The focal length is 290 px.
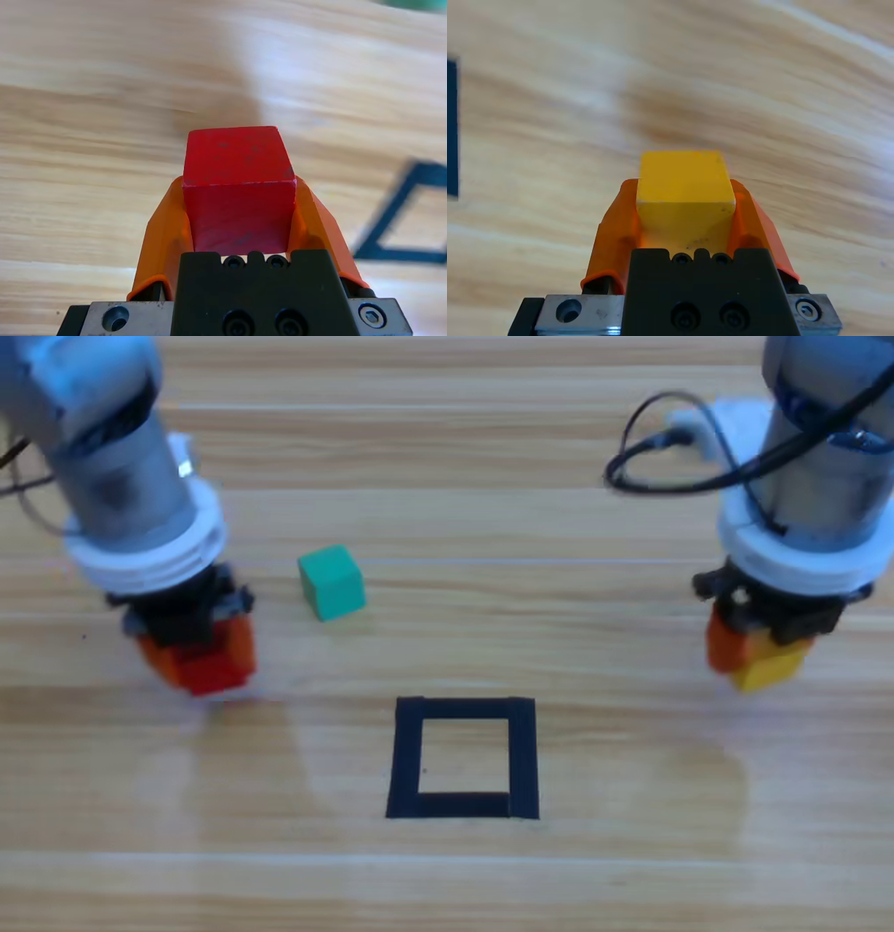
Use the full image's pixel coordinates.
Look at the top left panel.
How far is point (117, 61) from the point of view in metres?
0.141

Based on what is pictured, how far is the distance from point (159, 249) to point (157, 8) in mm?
106

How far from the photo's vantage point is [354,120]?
0.562 ft

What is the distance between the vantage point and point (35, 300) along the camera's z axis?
242mm

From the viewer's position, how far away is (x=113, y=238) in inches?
8.19

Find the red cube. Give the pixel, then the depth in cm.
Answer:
(239,189), 11.0 cm

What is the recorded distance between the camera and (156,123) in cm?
16.1

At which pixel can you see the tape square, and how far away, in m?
[410,218], 0.223 m

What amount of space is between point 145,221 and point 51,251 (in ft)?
0.256

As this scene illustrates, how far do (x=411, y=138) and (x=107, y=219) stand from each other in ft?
0.678

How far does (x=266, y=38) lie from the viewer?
141 millimetres

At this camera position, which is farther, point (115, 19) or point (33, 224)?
point (33, 224)

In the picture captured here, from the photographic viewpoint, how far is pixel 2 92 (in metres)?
0.144

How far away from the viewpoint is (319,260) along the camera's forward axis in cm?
8.0

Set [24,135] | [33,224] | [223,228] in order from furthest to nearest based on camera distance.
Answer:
[33,224] → [24,135] → [223,228]

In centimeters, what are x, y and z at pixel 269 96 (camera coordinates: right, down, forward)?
(2.5, -3.9, 15.9)

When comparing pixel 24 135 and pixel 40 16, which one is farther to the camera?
pixel 24 135

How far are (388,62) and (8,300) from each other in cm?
32.9

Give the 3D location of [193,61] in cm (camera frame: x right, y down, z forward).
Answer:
(-1.5, -5.3, 14.5)
